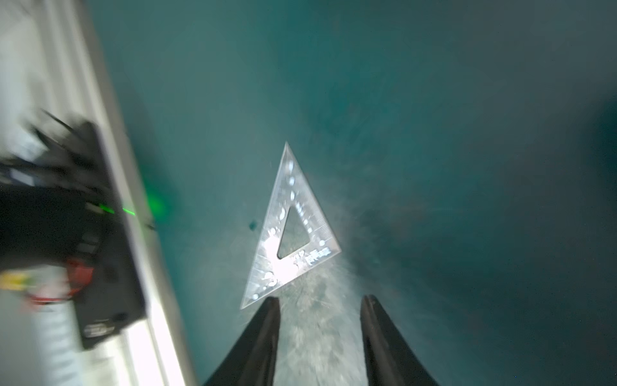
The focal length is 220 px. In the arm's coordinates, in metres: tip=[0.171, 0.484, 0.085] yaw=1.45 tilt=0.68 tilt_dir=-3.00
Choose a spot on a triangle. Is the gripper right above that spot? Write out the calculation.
Triangle: pixel (275, 271)
Spot straight below the gripper: (332, 281)
Error right in the image: about -0.045 m
Error up in the image: about 0.005 m
Image right, in the arm's axes = (cos(yaw), sin(yaw)) = (cos(1.45), sin(1.45)) = (0.121, 0.993)
Image up, in the arm's axes = (-sin(yaw), cos(yaw)) = (-0.993, 0.121)
Move = error right * image right + error up * image up = -0.045 * (0.121, 0.993) + 0.005 * (-0.993, 0.121) = (-0.010, -0.044) m
Target = tip + move = (0.171, 0.484) + (-0.010, -0.044) = (0.161, 0.440) m
Distance to move = sqrt((-0.010)^2 + (-0.044)^2) = 0.045 m
Lined up (within 0.02 m)? 0.045 >= 0.02, so no
